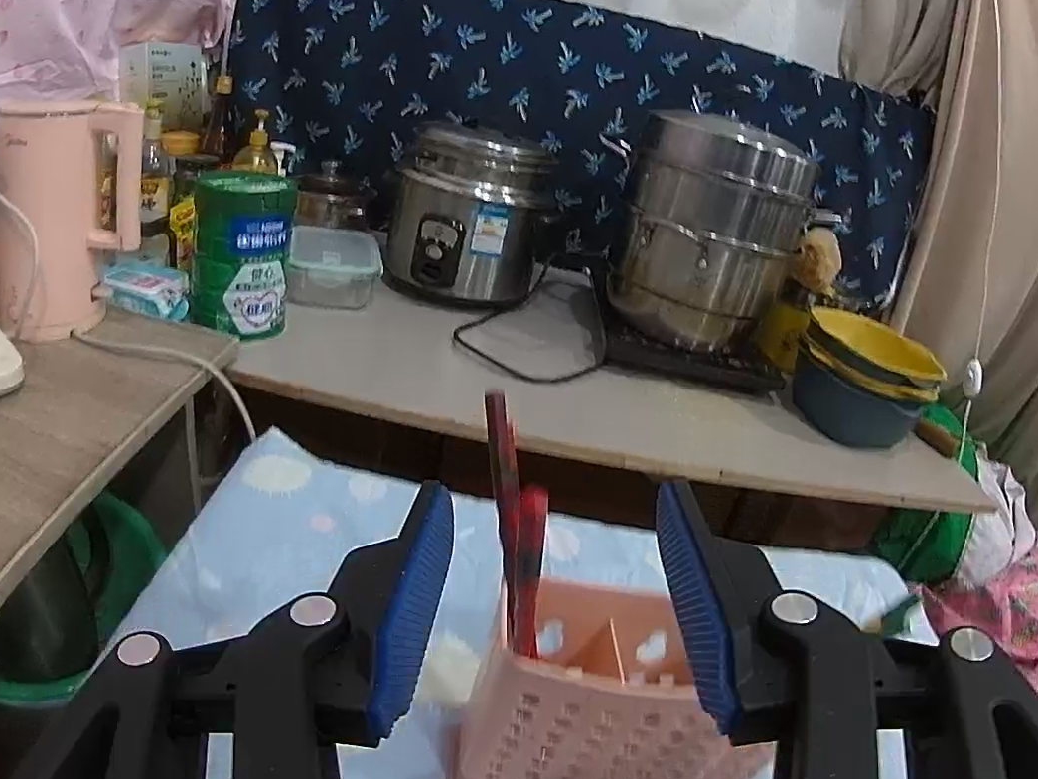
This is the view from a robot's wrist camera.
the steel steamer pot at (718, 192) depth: 77cm
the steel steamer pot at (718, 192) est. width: 25cm
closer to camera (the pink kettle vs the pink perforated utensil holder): the pink perforated utensil holder
